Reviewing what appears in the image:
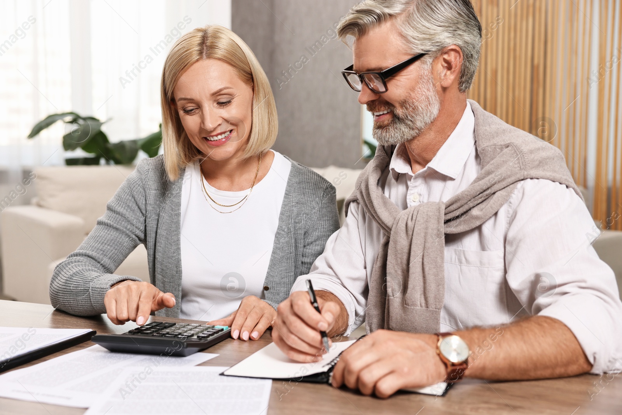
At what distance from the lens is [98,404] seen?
29.2 inches

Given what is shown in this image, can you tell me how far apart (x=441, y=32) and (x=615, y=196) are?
2560 mm

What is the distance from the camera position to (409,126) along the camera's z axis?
4.14 feet

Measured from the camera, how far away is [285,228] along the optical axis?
1.52 meters

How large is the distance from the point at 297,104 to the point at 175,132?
2.96 metres

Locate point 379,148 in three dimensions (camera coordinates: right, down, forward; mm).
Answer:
(186, -159, 1421)

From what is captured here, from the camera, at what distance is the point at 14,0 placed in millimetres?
3645

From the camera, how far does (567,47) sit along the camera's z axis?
10.8ft

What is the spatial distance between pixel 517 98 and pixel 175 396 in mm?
3346

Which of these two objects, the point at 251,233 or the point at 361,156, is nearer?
the point at 251,233

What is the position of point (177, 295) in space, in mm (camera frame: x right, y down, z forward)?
(-388, 256, 1521)

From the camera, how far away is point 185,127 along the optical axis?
1533mm

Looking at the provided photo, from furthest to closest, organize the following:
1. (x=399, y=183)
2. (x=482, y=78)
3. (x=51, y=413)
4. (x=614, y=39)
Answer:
(x=482, y=78) > (x=614, y=39) > (x=399, y=183) > (x=51, y=413)

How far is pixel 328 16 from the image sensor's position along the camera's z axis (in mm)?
4211

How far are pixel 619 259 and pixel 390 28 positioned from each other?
2.16m

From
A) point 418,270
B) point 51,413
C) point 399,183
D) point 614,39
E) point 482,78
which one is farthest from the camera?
point 482,78

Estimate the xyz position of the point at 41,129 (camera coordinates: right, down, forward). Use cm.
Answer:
(-186, -54, 361)

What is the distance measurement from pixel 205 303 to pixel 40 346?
0.59m

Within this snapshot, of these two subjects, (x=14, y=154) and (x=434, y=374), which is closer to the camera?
(x=434, y=374)

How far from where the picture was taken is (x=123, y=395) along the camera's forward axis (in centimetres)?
77

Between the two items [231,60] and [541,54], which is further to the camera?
[541,54]

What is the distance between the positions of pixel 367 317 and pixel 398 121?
0.48 m

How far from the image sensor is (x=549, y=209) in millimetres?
1023
